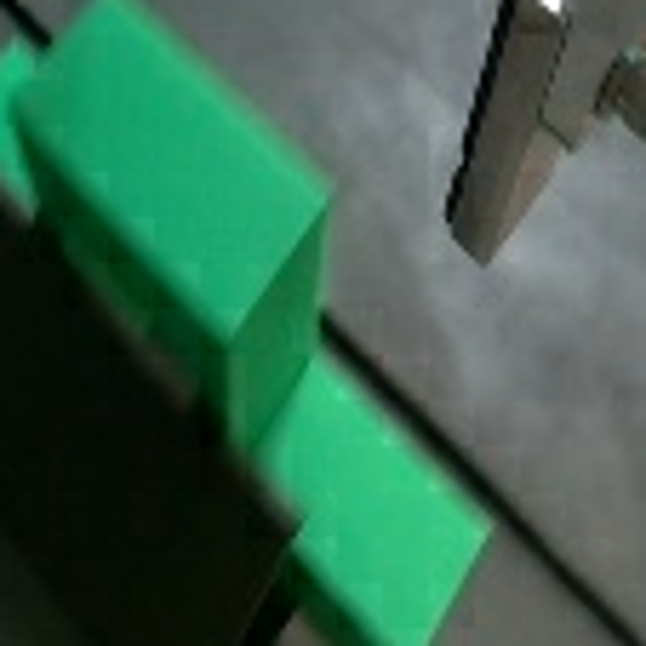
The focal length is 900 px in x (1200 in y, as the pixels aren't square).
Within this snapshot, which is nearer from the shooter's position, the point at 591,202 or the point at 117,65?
the point at 117,65

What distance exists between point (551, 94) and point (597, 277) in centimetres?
35.3

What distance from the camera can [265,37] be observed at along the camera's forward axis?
478 millimetres

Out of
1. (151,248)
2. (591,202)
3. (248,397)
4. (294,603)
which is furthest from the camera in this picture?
(591,202)

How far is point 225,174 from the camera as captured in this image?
0.556 feet

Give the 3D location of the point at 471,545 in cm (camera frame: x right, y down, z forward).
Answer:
(3.2, 3.6, 20.8)

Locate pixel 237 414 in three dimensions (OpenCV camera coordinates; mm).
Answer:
(-18, 14, 187)

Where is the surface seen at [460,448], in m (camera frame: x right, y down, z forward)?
(0.059, 0.040, 0.409)

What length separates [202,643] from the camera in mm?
190

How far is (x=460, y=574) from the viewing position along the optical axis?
20.6cm

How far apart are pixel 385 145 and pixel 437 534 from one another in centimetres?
27.3

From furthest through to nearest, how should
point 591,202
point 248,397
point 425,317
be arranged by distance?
point 591,202 → point 425,317 → point 248,397

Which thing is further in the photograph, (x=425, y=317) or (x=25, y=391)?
(x=425, y=317)

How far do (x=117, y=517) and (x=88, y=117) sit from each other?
0.066m

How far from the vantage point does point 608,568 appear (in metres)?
0.397

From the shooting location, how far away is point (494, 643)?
0.321 metres

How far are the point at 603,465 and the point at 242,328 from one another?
0.941 feet

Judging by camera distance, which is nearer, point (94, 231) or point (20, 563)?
point (94, 231)

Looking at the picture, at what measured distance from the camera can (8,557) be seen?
20.1cm

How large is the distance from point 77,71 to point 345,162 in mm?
287

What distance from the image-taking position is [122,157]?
170 millimetres

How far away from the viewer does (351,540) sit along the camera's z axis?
0.676ft

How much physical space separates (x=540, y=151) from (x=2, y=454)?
0.139 meters
